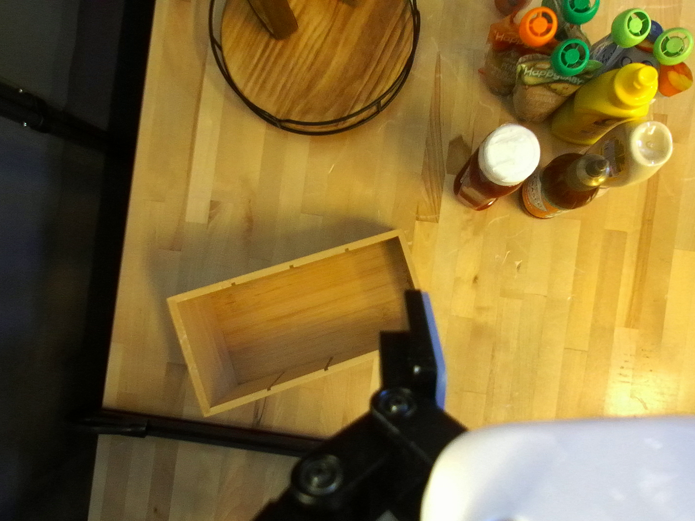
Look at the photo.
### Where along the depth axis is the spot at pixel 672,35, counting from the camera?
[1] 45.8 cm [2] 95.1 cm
1

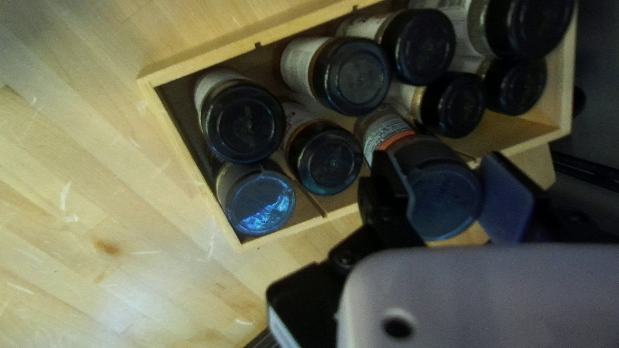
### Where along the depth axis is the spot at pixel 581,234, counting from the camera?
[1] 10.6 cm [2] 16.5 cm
1

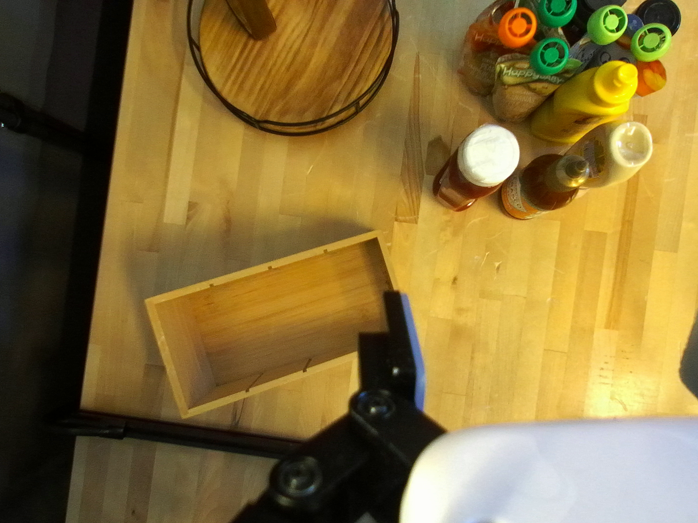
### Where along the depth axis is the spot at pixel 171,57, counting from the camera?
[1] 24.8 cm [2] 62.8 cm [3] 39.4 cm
2

